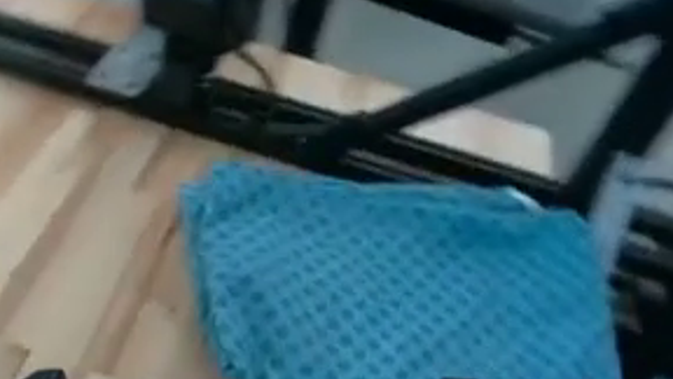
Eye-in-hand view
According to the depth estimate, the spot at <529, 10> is 91.4 centimeters from the camera.
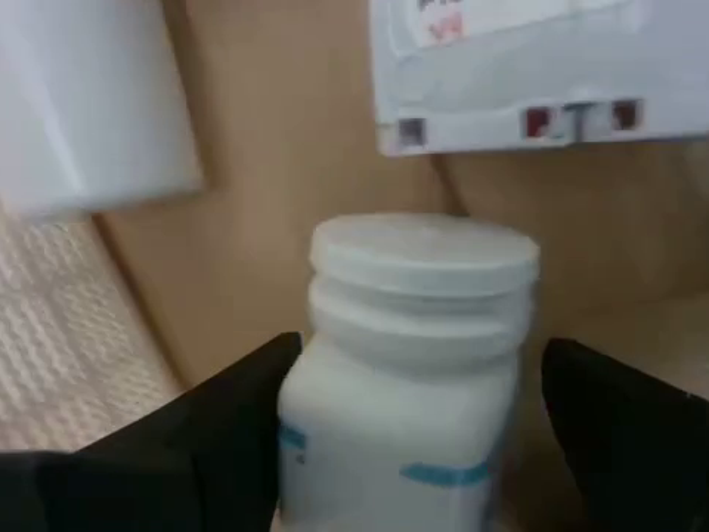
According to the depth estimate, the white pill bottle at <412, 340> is 7.0 centimeters from the camera.
